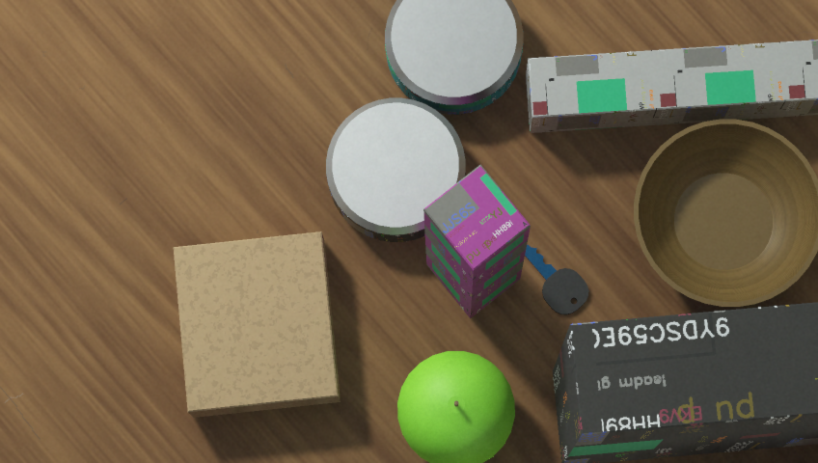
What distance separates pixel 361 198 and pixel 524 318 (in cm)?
12.6

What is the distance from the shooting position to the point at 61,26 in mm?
1506

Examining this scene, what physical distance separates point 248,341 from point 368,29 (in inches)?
8.52

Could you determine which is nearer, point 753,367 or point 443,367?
point 753,367

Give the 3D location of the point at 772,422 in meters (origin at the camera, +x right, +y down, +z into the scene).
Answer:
(0.192, 0.101, 1.268)

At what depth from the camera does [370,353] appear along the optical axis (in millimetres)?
1467

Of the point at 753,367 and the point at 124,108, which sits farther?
the point at 124,108

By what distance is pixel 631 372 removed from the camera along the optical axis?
124.4 centimetres

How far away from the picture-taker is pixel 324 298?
4.717 ft

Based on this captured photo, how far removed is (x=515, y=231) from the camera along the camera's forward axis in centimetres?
128.4

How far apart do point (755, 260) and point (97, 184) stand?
40.9 centimetres

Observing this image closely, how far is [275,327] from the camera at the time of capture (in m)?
1.44

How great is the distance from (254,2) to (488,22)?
153 millimetres

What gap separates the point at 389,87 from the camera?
149.6 cm

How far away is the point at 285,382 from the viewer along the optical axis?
1.43 m

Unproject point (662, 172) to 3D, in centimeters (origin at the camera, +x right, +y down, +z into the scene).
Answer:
(15.5, -3.6, 146.3)
